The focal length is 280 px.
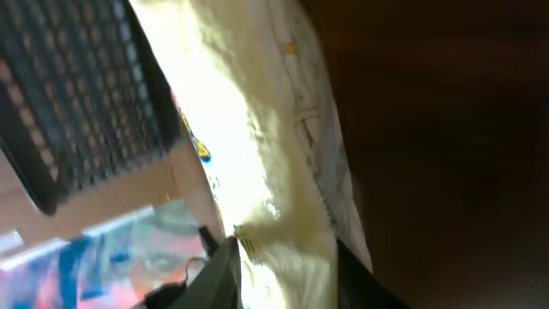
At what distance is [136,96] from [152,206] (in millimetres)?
627

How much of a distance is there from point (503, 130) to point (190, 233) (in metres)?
1.168

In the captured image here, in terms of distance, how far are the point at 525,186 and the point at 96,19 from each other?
570 mm

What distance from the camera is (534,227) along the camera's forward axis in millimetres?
89

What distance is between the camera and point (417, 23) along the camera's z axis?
0.102 m

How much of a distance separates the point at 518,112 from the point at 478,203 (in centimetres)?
3.6

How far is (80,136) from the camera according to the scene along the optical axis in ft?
1.598

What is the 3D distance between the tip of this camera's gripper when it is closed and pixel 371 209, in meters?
0.080

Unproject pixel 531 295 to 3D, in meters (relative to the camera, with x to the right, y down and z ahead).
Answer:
(0.090, 0.049, 0.096)

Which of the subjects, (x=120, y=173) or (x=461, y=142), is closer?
(x=461, y=142)

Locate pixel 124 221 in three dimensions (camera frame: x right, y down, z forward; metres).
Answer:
(-0.538, 0.250, 1.010)

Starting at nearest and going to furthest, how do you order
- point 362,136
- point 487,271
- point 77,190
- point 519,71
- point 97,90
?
point 519,71 → point 487,271 → point 362,136 → point 97,90 → point 77,190

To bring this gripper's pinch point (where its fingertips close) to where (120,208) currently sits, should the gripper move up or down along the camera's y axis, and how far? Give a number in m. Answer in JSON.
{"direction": "down", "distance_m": 0.160}

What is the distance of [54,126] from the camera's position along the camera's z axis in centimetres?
46.1

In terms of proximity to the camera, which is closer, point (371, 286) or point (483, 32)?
point (371, 286)

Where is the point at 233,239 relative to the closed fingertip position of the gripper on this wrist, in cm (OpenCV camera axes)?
(-1.2, -0.8, -0.8)

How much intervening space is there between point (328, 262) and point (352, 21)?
10.5 centimetres

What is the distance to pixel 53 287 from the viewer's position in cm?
95.3

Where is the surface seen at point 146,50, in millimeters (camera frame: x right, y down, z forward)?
(-232, -190, 510)

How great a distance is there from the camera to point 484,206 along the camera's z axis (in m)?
0.100

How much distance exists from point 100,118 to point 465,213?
0.556 meters

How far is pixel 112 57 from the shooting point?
0.483 m

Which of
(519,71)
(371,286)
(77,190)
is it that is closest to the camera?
(371,286)

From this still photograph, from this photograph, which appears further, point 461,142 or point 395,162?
point 395,162

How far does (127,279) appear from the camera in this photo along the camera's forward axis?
1044 mm

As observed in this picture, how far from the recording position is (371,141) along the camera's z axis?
0.454ft

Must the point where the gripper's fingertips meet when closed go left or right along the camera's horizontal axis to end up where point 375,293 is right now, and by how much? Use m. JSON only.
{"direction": "right", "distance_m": 0.022}
